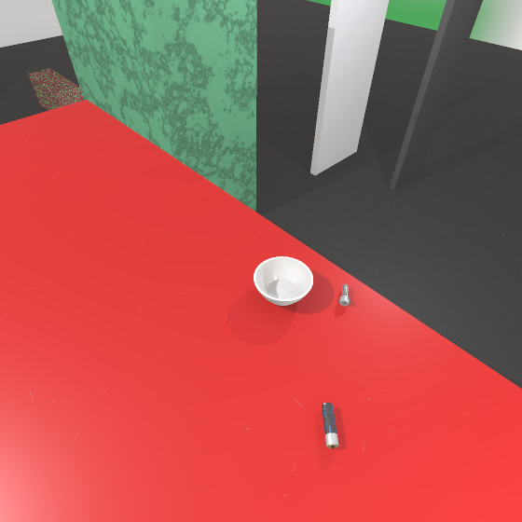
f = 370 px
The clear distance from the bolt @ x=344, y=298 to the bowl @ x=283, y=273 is 2.0 inches.
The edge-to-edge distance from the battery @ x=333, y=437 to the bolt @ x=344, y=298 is 6.6 inches.
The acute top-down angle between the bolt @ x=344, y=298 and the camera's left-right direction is 78 degrees.
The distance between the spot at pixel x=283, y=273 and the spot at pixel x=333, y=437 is 10.6 inches.
